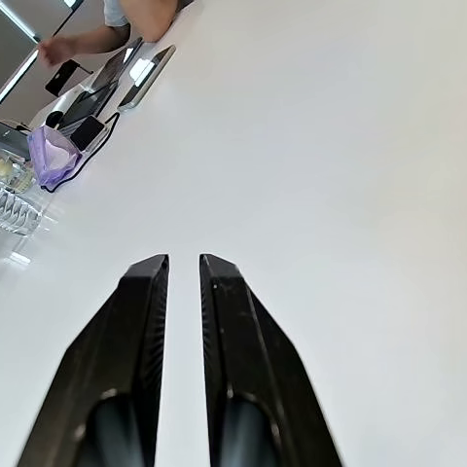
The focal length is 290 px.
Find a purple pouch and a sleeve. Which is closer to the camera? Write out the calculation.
Purple pouch: at (55, 156), depth ≈ 59.7 cm
Sleeve: at (116, 17), depth ≈ 82.7 cm
Compare the depths: 59.7 < 82.7
Answer: purple pouch
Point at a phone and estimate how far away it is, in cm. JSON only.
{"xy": [157, 63], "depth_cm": 59.3}
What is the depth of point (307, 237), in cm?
18.2
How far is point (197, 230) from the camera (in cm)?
25.3
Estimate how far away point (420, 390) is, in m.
0.114
